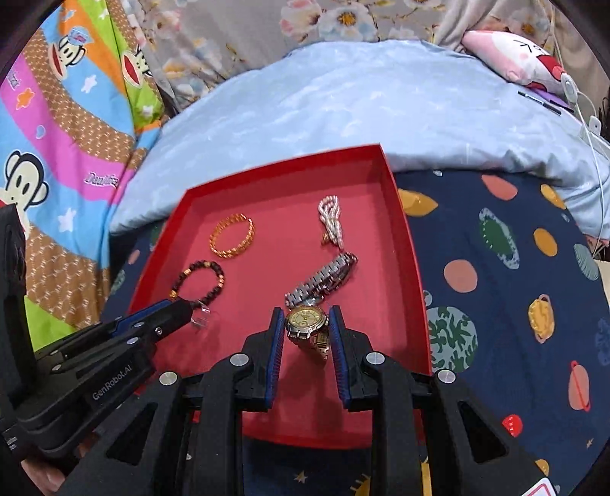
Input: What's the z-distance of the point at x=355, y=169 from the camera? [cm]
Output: 23.2 centimeters
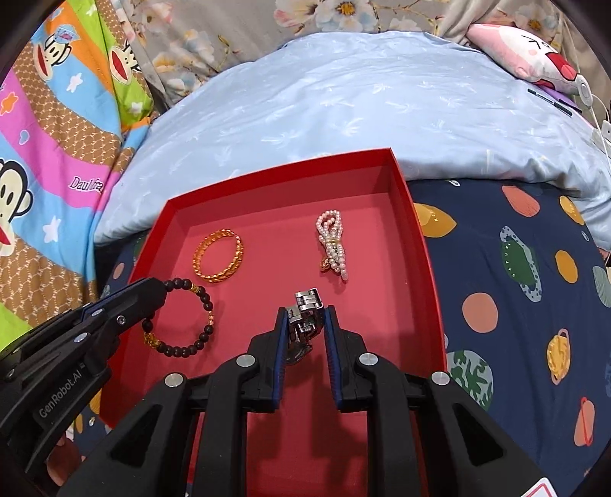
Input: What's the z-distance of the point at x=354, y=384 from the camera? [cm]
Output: 7.1 centimeters
